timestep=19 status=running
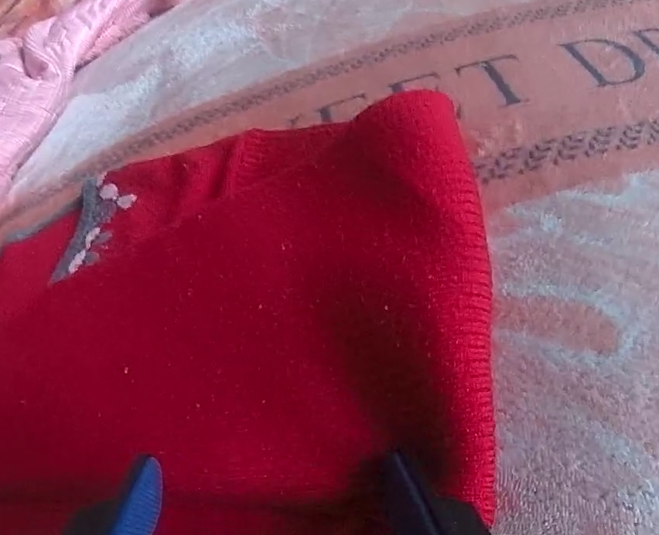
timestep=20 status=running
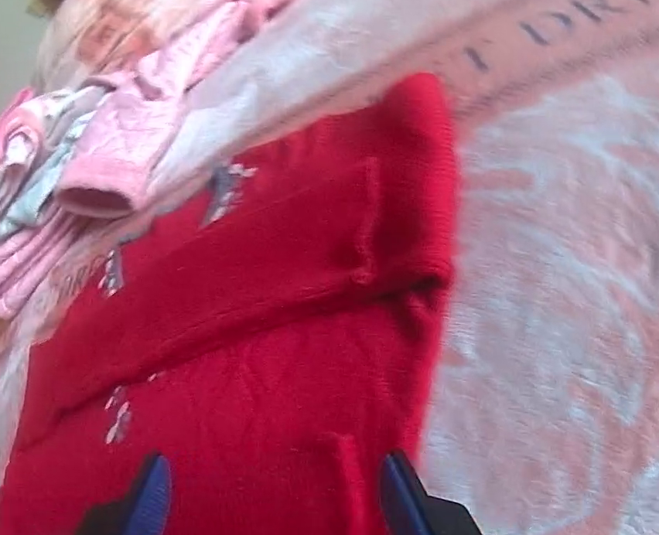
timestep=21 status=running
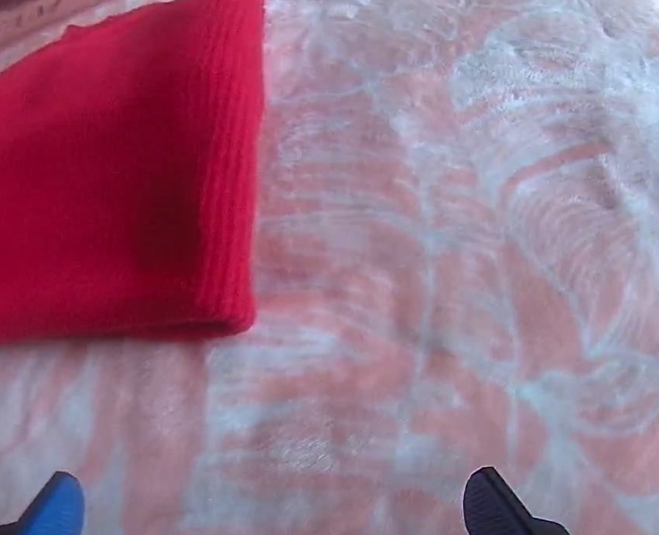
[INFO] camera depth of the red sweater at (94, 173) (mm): 190
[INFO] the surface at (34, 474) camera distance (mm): 150
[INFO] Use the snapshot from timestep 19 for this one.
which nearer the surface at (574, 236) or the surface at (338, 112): surface at (574, 236)
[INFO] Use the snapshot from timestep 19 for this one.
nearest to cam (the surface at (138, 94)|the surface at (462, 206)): surface at (462, 206)
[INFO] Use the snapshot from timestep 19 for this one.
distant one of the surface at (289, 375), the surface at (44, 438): surface at (44, 438)
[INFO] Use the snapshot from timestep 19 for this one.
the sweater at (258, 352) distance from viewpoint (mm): 141
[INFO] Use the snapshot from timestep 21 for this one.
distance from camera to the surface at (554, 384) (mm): 148
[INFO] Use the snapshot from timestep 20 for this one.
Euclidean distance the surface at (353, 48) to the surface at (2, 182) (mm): 530
